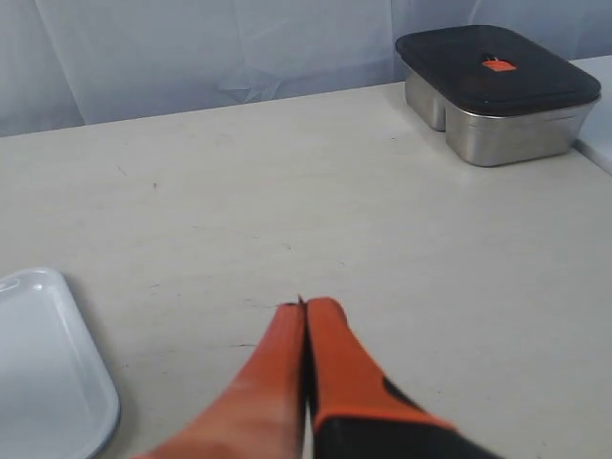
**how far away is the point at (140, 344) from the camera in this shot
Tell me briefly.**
That's 33.5 centimetres.

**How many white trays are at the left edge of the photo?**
There is one white tray at the left edge.

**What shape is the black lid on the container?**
Rectangular with rounded corners

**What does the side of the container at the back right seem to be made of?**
Shiny metal

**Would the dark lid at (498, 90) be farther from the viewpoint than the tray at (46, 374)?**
Yes

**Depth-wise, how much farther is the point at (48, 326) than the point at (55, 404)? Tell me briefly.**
Looks like 5.0 centimetres.

